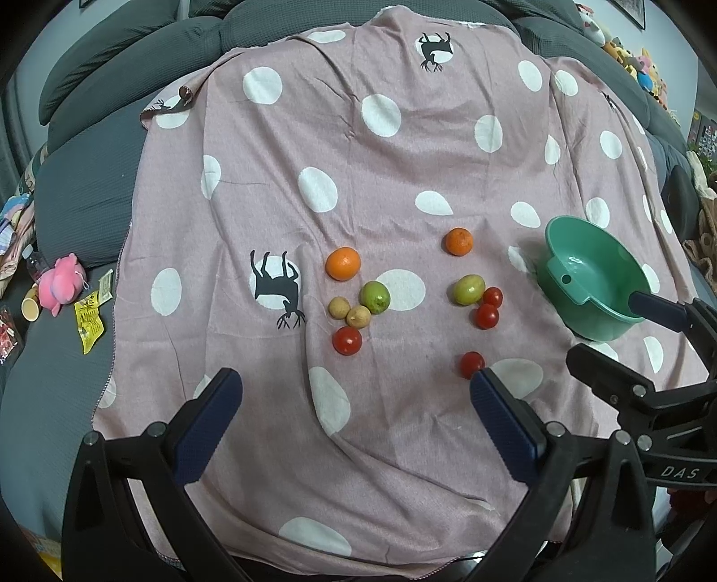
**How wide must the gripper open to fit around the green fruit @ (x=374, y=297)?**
That'd be about 3.7 centimeters.

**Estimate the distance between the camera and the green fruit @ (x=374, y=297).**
Close to 30.8 centimeters.

